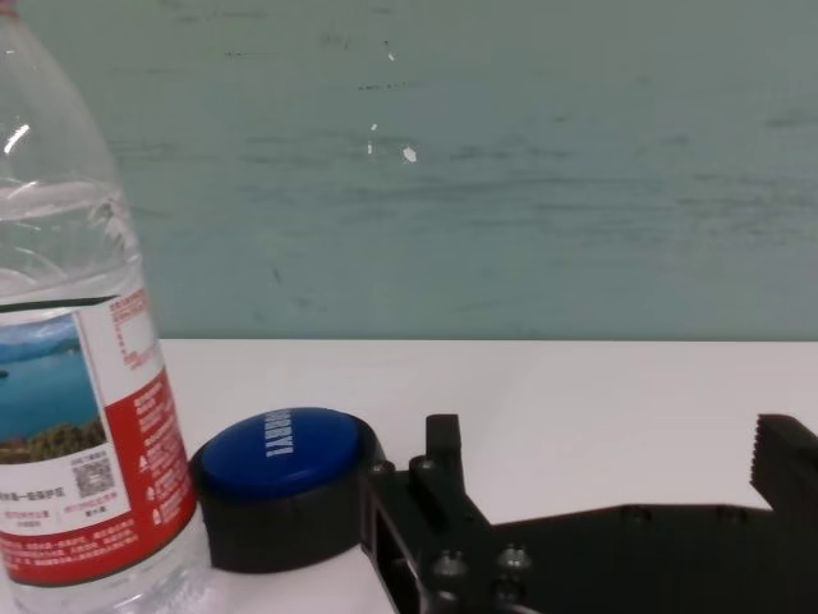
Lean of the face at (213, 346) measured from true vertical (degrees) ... 90
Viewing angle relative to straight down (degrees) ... 72
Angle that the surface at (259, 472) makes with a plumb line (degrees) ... 77
